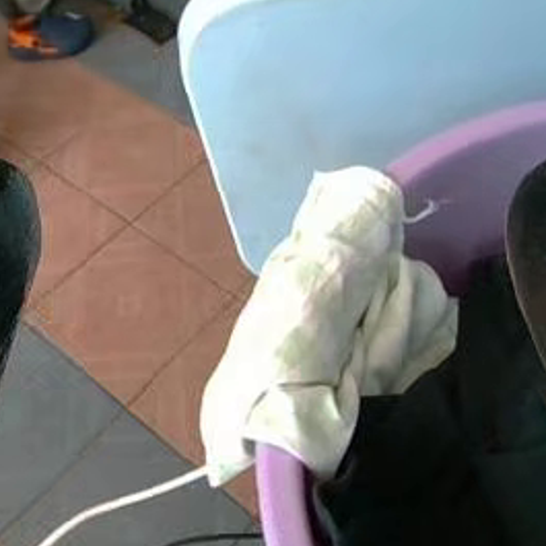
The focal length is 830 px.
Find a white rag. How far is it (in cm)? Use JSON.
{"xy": [332, 314], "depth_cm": 31.2}
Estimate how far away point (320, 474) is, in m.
0.28
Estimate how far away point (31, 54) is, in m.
1.33
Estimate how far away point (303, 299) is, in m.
0.31
